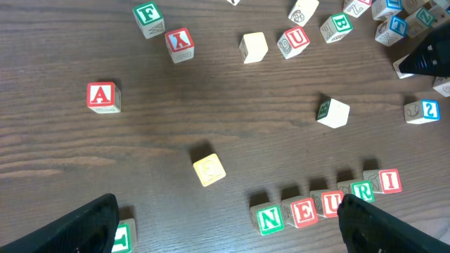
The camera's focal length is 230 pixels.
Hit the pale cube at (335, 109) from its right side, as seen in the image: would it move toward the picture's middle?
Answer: Yes.
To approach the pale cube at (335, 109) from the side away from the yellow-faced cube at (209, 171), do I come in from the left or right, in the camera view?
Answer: Right.
